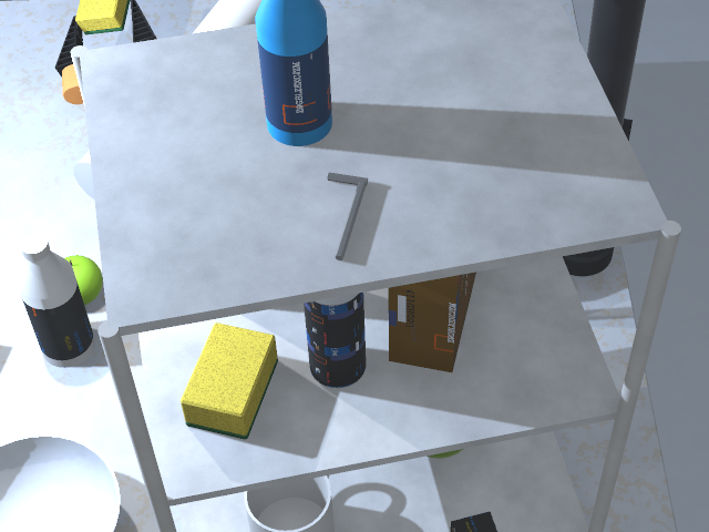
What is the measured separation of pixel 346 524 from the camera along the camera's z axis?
1.378 metres

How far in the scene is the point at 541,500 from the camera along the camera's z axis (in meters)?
1.391

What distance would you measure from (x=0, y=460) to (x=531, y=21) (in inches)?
29.48

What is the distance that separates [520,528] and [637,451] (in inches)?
6.81

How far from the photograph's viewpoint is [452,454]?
4.591ft

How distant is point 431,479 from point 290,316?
0.292 metres

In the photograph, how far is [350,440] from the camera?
1.151 m

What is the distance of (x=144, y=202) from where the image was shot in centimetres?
100.0

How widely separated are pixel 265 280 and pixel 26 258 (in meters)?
0.551

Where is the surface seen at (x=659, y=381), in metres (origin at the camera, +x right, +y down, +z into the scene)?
(0.575, 0.218, 2.400)

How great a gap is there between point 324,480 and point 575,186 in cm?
48.0

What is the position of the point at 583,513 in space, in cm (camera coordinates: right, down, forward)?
(25.0, 27.0, 139.1)

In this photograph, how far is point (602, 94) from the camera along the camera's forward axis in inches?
41.84

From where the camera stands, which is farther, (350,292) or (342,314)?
(342,314)

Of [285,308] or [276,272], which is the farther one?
[285,308]

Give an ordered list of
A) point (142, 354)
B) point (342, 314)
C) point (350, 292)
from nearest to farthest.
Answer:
point (350, 292), point (342, 314), point (142, 354)

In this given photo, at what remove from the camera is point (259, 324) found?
1237mm

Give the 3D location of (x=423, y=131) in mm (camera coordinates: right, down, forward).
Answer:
(57, -110, 1041)

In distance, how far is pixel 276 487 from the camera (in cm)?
137.2

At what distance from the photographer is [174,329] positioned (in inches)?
48.66

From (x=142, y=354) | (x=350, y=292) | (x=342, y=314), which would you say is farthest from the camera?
(x=142, y=354)

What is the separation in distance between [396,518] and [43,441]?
39.7 cm
